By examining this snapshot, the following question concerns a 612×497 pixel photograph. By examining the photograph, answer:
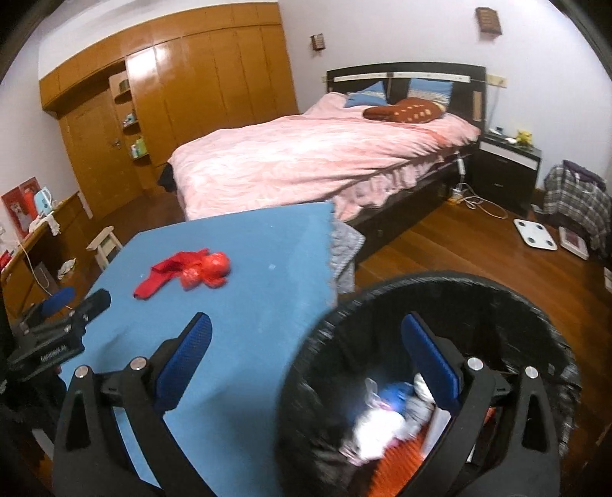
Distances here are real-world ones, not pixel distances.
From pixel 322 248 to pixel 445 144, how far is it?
1171 mm

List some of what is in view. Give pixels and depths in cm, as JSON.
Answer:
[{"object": "black-lined trash bin", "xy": [497, 298], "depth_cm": 23.1}]

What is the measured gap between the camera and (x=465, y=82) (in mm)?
1164

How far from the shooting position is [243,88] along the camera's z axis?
2594 millimetres

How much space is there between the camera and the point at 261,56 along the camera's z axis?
243.4 cm

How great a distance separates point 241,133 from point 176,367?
1.783 meters

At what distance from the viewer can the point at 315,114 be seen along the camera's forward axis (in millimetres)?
2067

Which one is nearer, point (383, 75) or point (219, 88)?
point (383, 75)

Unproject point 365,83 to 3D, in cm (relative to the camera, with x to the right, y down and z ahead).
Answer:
(62.0, -177.5, 197.4)

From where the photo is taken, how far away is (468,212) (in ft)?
4.072

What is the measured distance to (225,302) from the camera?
326mm

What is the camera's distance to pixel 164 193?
2.626 metres

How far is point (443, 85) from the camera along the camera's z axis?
128.8 centimetres

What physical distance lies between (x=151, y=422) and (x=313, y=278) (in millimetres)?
309

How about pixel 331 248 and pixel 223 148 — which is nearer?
pixel 331 248

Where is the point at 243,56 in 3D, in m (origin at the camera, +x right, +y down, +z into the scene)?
(-0.874, -2.689, 2.317)

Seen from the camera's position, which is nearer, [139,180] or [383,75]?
[383,75]

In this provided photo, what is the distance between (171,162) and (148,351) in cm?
164.9
